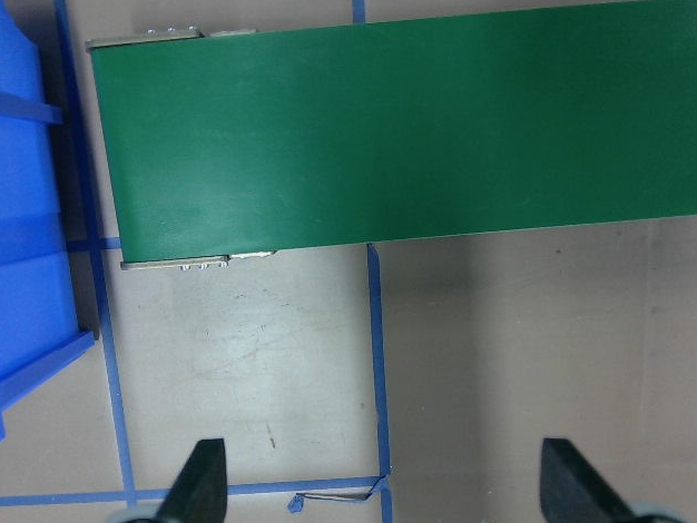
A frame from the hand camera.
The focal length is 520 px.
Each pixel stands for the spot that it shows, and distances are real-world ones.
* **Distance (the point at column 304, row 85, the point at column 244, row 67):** 43 millimetres.
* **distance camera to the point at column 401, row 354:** 459 millimetres.
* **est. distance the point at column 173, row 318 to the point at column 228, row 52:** 229 millimetres.
